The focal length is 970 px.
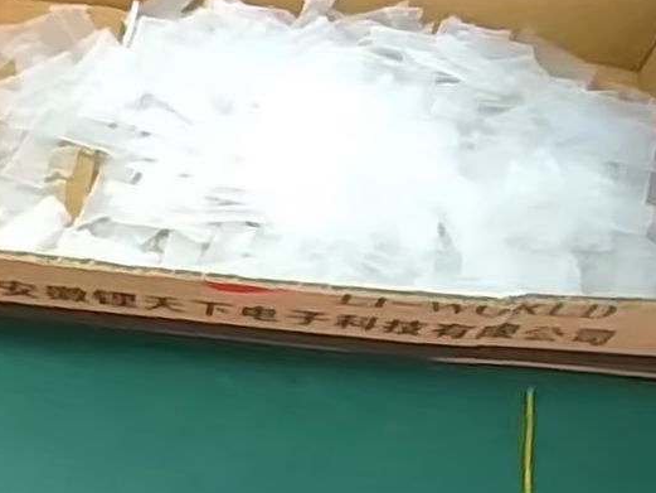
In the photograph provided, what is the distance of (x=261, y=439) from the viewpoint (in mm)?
442

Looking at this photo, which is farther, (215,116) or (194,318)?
(215,116)

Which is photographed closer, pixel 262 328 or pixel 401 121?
pixel 262 328

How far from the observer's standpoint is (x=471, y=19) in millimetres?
549

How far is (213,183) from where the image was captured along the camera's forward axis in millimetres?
461

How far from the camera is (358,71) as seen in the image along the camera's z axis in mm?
510

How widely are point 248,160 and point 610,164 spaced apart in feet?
0.609

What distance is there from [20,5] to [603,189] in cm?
33.6

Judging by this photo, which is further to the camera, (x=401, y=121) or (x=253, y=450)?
(x=401, y=121)

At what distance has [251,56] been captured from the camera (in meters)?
0.498

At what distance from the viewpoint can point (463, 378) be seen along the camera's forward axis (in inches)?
18.55

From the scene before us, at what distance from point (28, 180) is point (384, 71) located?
7.63 inches

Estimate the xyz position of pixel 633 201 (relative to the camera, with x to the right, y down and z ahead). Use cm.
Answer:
(15.2, -2.3, 50.3)

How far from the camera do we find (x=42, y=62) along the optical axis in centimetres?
49.9

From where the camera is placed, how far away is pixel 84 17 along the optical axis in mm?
532

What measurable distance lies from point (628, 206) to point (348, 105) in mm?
149

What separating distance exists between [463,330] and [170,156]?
0.520ft

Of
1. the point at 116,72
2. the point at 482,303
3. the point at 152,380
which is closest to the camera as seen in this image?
the point at 482,303

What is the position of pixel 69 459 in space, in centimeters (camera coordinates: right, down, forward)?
(-11.5, 9.5, 42.5)

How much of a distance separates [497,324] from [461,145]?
11.2 centimetres

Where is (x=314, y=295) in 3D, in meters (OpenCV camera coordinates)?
(-0.006, 0.020, 0.403)

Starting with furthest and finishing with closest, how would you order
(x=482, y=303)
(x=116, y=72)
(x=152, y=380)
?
(x=116, y=72)
(x=152, y=380)
(x=482, y=303)

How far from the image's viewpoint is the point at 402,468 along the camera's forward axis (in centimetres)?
45.2
